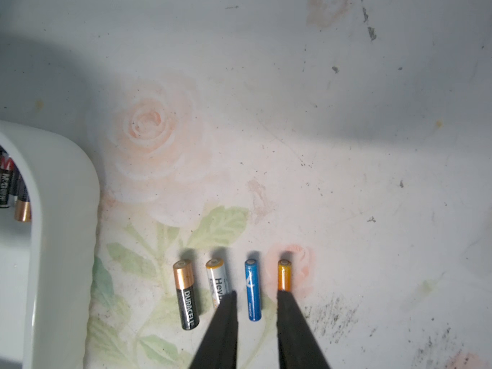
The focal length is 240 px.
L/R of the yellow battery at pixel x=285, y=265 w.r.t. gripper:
right
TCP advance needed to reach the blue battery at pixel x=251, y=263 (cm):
7
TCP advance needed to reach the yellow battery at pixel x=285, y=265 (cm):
7
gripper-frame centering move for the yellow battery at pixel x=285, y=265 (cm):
right: 3 / down: 6
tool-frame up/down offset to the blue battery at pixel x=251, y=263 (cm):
down: 6
